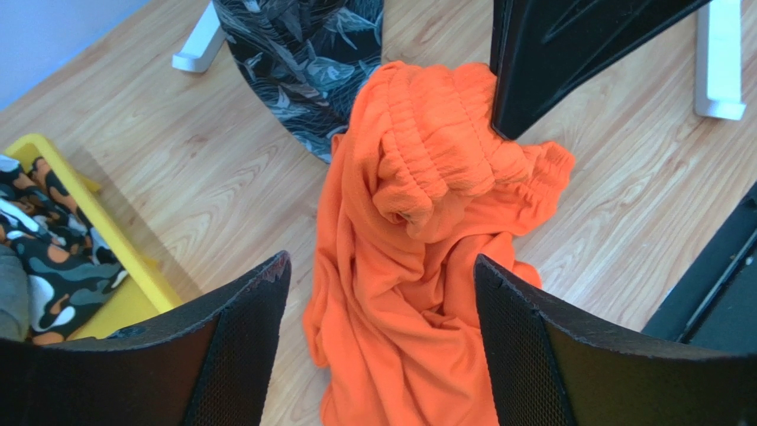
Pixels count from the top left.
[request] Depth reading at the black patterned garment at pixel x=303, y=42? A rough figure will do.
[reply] 0.35 m.
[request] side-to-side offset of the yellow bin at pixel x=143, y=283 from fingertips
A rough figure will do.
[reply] Left 0.20 m.
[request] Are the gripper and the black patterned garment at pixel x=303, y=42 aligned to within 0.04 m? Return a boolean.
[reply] False
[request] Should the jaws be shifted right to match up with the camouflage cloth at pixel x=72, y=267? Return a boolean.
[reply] False
